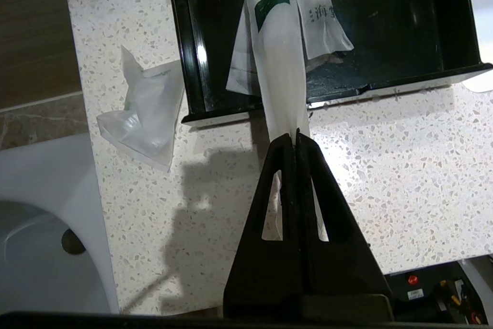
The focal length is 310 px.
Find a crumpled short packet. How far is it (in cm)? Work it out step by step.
Location: (144, 115)
Endpoints: (130, 156), (150, 68)
Size in the image = √((150 − 130)² + (156 − 68)²) = 90 px
Real size ≈ 7.2 cm
Depth = focal length × real size / size in the image = 310 × 7.2 / 90 = 24.8 cm
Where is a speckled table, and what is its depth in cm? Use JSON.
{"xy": [415, 166], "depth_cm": 25.5}
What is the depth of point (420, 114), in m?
0.256
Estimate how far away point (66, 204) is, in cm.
49.6
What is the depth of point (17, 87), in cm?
57.2
